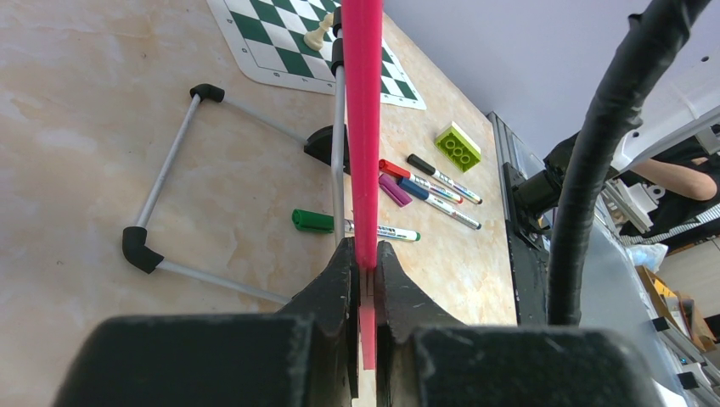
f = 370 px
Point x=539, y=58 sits 77cm from the camera.
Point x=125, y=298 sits 18cm from the camera.
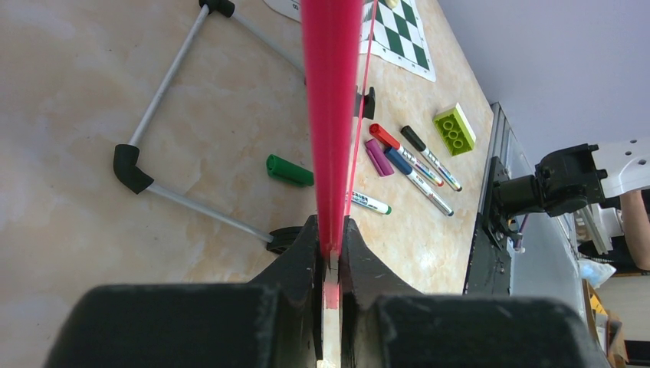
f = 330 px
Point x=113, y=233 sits 16cm from the camera.
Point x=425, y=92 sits 48cm from the camera.
